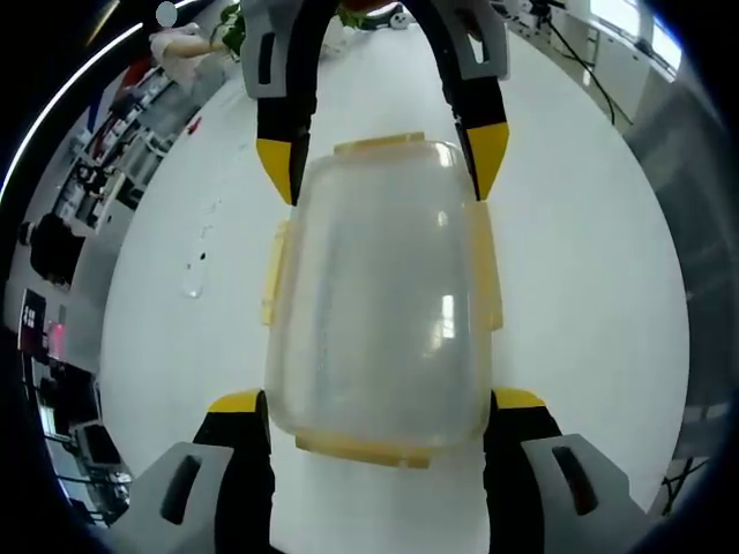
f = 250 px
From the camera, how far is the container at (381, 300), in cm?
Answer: 14.8cm.
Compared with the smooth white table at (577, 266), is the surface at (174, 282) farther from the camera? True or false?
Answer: True.
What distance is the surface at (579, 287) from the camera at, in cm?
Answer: 14.4cm.
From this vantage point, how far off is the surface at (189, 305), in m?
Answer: 0.240m.
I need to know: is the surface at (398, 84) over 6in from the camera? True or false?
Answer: True.
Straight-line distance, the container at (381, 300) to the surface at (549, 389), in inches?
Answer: 5.4in.
